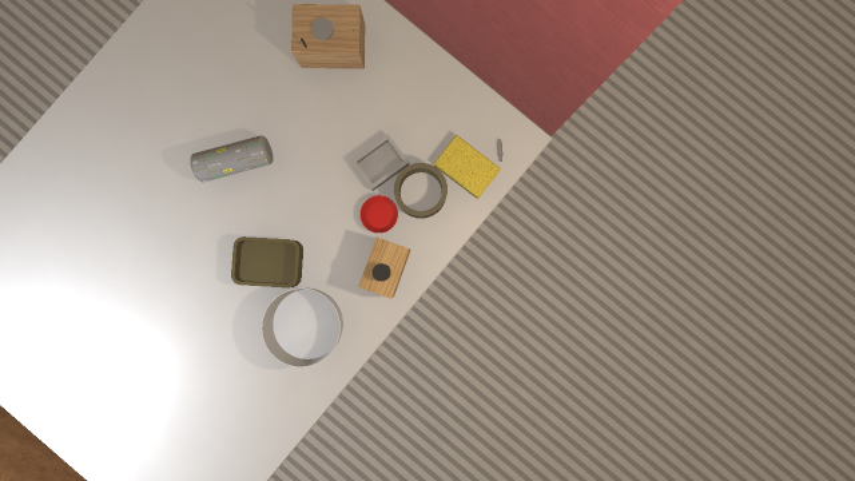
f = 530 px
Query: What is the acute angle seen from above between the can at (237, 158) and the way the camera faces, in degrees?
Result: 75
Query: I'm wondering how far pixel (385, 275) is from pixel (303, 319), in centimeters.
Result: 19.8
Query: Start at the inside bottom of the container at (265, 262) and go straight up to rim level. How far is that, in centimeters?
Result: 2.5
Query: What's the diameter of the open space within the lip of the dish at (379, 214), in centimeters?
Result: 6.7
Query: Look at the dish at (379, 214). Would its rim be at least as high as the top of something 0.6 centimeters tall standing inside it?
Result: yep
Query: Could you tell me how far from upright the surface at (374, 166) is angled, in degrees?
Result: 90
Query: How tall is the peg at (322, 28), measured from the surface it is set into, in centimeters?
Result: 0.6
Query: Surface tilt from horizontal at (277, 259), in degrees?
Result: 0
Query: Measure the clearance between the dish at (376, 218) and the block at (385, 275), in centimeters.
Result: 0.9
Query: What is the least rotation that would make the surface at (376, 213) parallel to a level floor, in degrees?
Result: 1
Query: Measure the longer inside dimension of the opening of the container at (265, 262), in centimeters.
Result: 10.5
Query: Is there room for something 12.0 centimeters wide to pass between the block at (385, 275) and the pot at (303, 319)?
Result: nope
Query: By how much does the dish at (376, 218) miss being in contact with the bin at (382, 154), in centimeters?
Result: 1.2
